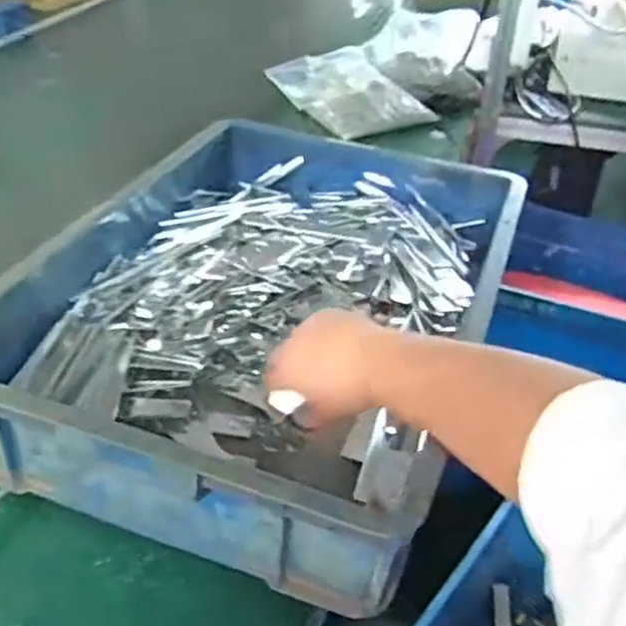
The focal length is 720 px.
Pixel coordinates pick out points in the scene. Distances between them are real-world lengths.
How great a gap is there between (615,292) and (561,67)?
485 mm

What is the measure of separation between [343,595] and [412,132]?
3.369 feet

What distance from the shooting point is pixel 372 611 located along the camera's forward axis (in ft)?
1.71

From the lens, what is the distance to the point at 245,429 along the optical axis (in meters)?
0.69

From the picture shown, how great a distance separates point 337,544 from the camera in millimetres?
511

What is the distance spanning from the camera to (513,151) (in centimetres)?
205.1

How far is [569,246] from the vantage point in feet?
5.21

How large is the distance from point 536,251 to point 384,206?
85.4 cm

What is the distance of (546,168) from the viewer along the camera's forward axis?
1.97 meters

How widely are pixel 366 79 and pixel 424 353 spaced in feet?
3.39

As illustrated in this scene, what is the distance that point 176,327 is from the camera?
728mm

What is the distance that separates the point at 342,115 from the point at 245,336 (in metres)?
0.70

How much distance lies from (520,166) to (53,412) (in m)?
1.75

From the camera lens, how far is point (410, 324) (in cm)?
78.2

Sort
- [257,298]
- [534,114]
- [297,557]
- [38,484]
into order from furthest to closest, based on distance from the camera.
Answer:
[534,114], [257,298], [38,484], [297,557]

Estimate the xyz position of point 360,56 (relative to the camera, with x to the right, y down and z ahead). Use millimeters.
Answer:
(101, -529, 1538)

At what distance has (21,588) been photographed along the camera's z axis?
0.53 meters

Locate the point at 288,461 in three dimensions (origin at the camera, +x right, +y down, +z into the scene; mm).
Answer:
(-22, 140, 659)

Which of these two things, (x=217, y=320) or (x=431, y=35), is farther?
(x=431, y=35)

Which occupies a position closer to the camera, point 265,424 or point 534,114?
point 265,424

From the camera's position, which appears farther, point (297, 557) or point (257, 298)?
point (257, 298)

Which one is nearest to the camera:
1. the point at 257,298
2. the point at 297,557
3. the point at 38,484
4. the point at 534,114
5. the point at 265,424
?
the point at 297,557

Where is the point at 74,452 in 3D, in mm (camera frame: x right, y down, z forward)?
(-171, 103, 513)
